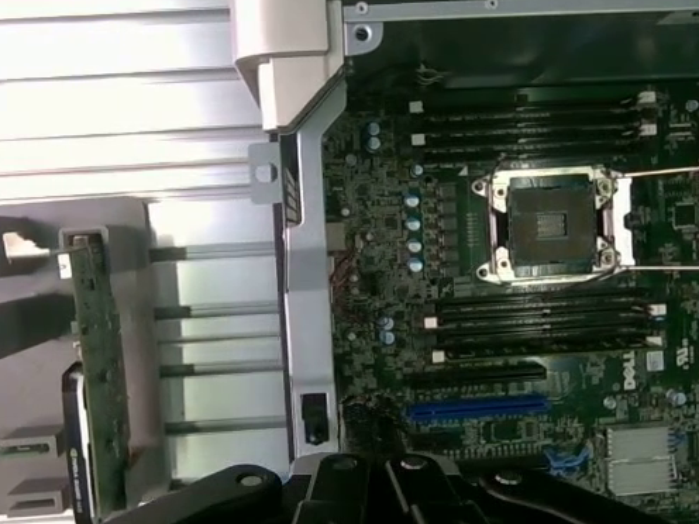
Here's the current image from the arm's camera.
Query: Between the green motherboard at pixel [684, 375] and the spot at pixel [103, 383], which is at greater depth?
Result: green motherboard at pixel [684, 375]
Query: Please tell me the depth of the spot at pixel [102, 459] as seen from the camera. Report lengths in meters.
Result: 0.306
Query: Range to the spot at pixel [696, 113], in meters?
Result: 0.364
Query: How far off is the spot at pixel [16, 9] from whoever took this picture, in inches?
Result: 14.3
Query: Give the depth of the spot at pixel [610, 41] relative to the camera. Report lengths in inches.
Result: 10.3
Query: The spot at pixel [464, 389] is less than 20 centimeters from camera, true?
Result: no
